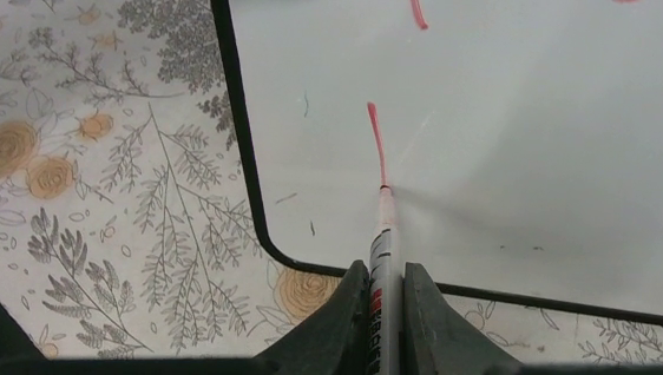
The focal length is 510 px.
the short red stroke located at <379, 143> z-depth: 7.5 inches
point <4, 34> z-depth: 14.8 inches
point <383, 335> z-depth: 4.5 inches
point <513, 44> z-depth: 6.1 inches
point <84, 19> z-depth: 14.6 inches
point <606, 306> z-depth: 7.9 inches
